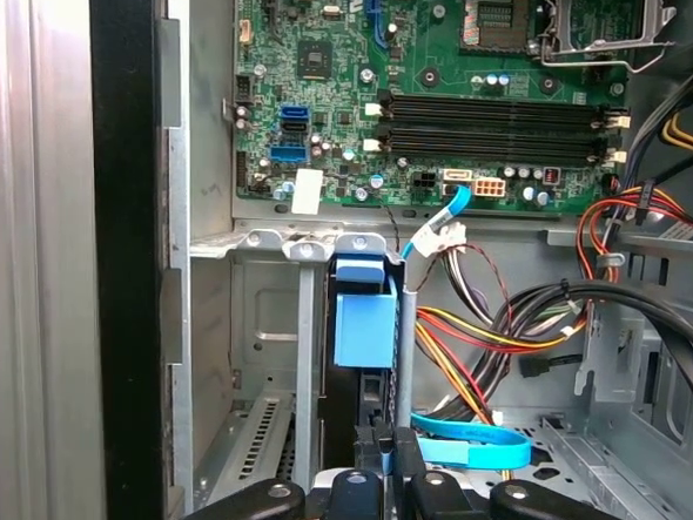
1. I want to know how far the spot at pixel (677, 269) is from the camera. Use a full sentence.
The depth of the spot at pixel (677, 269) is 23.7 centimetres.
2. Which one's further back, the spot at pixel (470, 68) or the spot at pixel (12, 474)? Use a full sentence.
Given the spot at pixel (470, 68) and the spot at pixel (12, 474), the farther one from the lens is the spot at pixel (12, 474).
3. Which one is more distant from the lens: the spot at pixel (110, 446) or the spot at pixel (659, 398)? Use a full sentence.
Between the spot at pixel (110, 446) and the spot at pixel (659, 398), the greater distance from the camera belongs to the spot at pixel (659, 398).
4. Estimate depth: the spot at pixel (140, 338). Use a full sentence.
In camera coordinates, the spot at pixel (140, 338) has a depth of 14.7 centimetres.
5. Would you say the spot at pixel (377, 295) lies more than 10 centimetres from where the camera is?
yes
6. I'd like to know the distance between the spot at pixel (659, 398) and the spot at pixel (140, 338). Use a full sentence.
From the spot at pixel (659, 398) to the spot at pixel (140, 338) it is 32.9 centimetres.
